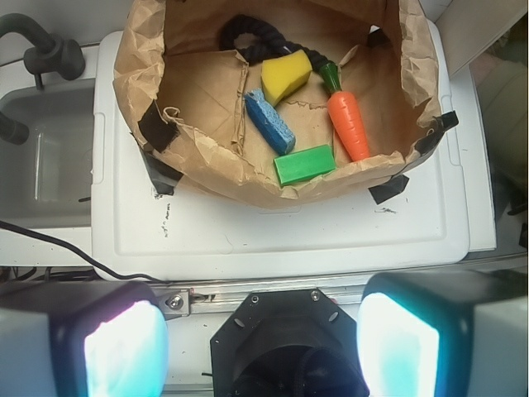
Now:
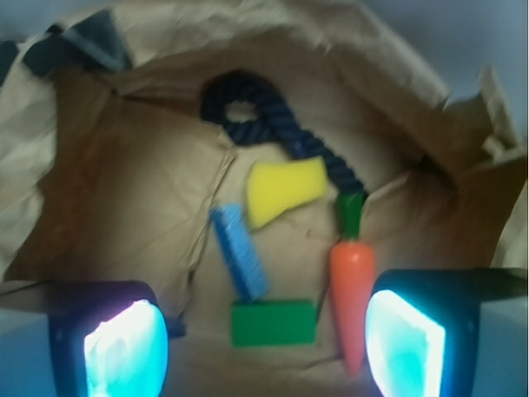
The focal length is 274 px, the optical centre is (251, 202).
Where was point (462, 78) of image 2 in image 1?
out of view
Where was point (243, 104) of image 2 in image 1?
[245, 36]
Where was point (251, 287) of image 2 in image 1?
[283, 135]
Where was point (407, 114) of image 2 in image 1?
[340, 0]
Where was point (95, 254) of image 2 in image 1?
hidden
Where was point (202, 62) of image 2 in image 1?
[216, 12]
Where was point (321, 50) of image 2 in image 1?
out of view
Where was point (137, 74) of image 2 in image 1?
[179, 30]
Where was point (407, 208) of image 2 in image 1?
[368, 71]
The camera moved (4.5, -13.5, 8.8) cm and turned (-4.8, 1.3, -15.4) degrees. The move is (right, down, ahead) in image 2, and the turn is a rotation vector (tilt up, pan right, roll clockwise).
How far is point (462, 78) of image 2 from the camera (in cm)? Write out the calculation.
In image 1: out of view, so can't triangulate
Depth by eye ≈ 21.3 cm
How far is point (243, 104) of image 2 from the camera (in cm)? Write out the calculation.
In image 1: (245, 36)
Lens distortion: too large to triangulate
Depth by eye ≈ 19.4 cm
